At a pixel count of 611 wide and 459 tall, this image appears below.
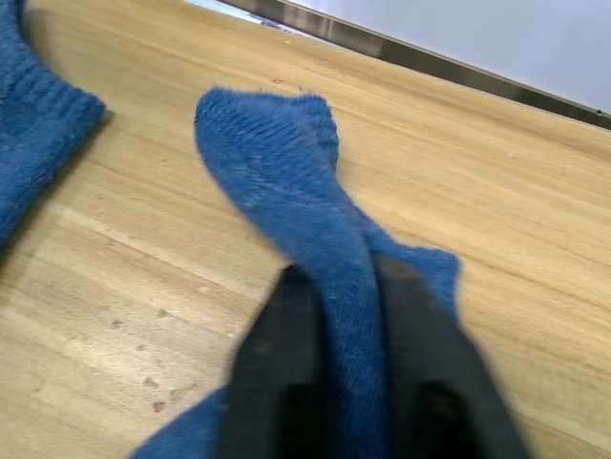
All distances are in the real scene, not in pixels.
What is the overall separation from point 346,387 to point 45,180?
121mm

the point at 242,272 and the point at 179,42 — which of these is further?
the point at 179,42

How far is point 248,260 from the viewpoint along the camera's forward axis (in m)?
0.12

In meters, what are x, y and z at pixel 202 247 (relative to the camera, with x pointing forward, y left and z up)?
(0.121, 0.033, -0.007)

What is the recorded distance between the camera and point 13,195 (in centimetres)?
11.9

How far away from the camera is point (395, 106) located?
151 mm

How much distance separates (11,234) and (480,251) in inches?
6.09

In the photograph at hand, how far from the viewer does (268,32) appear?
6.59 inches

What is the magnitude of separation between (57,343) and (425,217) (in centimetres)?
12.1

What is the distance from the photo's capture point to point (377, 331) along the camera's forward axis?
7.0 centimetres

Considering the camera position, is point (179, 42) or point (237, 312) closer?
point (237, 312)

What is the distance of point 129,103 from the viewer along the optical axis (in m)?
0.15

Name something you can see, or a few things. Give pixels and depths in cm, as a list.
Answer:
- blue knitted sock (287,181): 9.4 cm
- tabletop (143,316): 11.0 cm

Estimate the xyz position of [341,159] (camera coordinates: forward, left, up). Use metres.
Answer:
(0.139, -0.013, 0.025)

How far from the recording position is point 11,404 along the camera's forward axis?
98 millimetres

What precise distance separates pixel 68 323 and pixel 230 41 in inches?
5.09

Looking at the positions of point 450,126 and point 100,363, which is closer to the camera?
point 100,363

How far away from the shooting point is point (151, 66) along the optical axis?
0.514 feet
